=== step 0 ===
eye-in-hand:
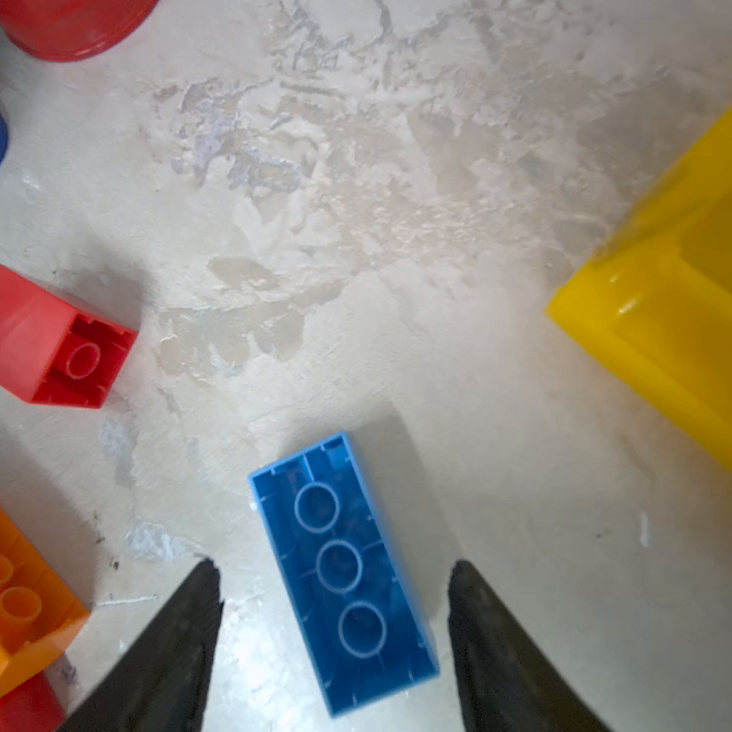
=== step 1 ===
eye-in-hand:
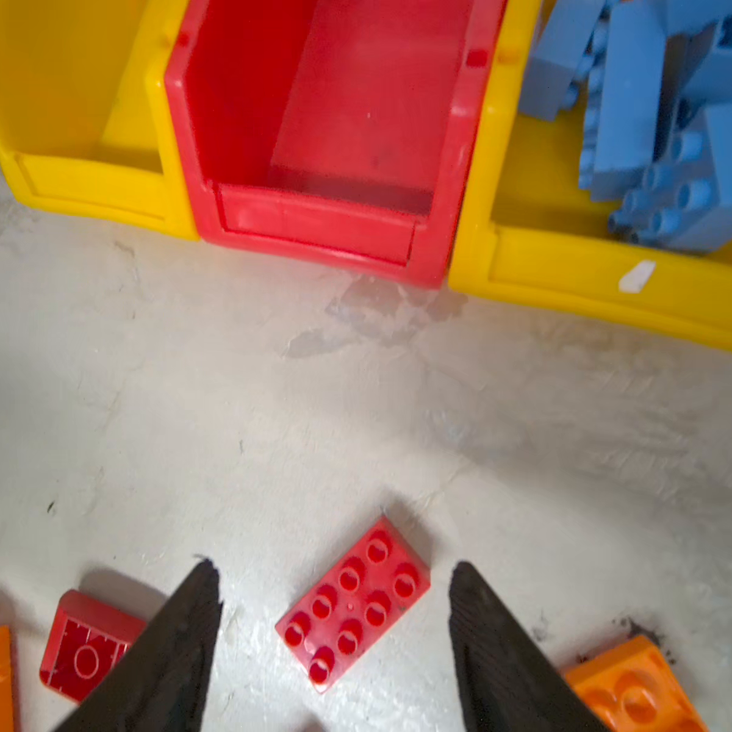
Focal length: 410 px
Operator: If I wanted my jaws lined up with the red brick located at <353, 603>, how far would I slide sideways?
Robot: right 0.007 m
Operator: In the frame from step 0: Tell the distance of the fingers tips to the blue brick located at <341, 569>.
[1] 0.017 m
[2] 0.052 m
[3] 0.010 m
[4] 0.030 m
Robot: 4
